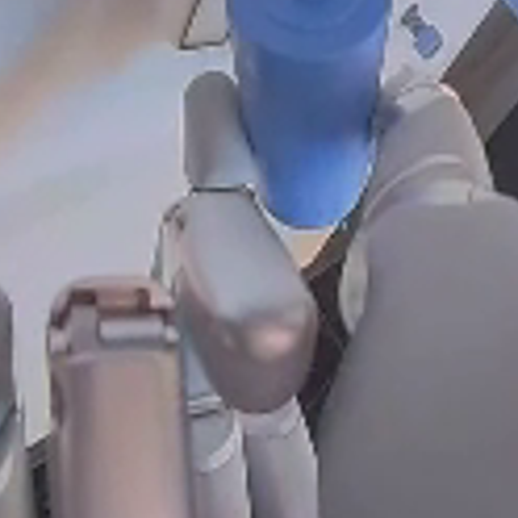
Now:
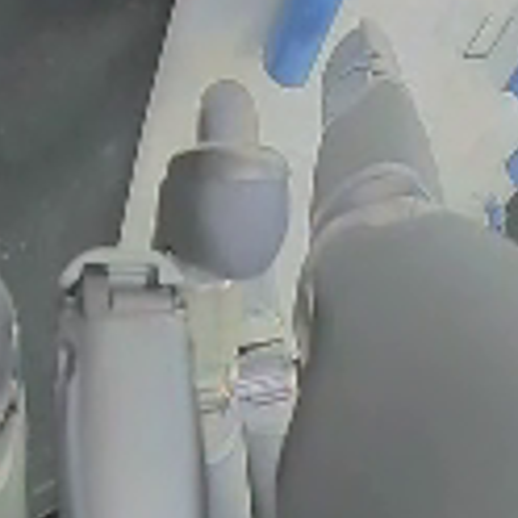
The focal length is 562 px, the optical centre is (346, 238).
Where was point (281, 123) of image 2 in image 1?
out of view
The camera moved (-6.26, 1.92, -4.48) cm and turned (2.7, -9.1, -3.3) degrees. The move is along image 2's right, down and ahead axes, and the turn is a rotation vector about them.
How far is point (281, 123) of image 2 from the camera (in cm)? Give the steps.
In image 1: out of view, so can't triangulate
Estimated depth: about 18.8 cm
